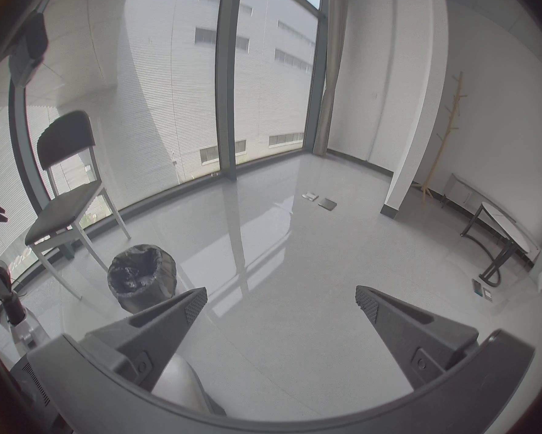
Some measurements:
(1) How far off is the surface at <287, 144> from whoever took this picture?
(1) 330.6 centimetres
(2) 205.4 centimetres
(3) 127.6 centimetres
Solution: 2
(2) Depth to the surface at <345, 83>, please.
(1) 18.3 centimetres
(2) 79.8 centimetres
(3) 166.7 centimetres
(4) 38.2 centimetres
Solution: 3
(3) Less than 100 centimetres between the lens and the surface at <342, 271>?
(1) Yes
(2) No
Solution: 1
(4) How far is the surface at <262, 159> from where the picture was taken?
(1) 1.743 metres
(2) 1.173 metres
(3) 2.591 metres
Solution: 1
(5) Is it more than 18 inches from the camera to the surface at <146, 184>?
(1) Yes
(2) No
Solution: 1
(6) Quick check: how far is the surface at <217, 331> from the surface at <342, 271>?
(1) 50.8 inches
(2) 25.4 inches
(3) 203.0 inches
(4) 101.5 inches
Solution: 2
